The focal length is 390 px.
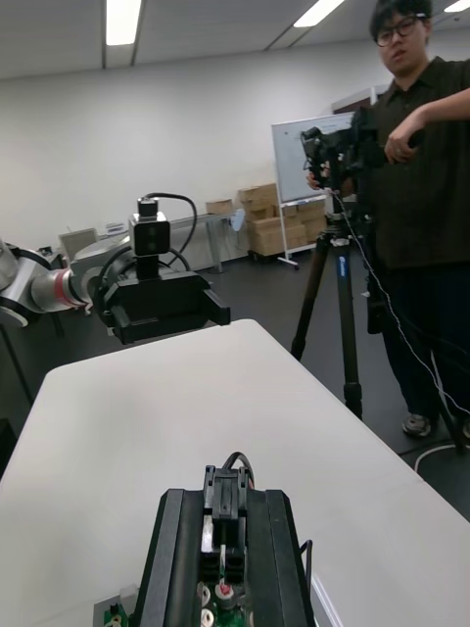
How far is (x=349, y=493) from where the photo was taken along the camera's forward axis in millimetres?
597

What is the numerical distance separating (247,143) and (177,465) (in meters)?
4.78

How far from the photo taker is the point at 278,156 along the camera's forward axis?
14.695ft

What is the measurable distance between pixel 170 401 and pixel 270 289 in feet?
10.62

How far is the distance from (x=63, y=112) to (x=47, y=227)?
4.292 feet

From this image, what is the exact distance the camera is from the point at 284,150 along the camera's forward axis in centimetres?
447.3

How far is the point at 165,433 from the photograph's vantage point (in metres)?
0.82

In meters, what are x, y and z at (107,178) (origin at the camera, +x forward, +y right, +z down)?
(4.531, -1.445, -1.606)

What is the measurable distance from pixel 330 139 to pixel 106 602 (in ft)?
3.56

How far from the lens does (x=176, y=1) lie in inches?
135.18

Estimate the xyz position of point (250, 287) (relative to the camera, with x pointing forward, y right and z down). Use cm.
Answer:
(426.2, 22.8, -29.9)

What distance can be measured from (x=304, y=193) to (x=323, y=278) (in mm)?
1177

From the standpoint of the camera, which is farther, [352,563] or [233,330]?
[233,330]

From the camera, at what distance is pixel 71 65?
4.12 metres

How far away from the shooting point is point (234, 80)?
4668mm

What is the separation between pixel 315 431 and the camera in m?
0.75

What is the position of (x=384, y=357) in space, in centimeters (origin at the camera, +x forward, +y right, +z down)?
(246.2, 99.2, 27.3)

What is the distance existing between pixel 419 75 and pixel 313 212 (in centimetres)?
367.4

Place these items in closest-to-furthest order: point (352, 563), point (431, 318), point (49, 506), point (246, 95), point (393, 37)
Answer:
1. point (352, 563)
2. point (49, 506)
3. point (393, 37)
4. point (431, 318)
5. point (246, 95)

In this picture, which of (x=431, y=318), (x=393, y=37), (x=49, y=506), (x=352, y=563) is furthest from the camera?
(x=431, y=318)

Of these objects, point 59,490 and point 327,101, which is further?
point 327,101

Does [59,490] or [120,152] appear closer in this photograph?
[59,490]

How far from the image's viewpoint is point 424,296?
54.53 inches
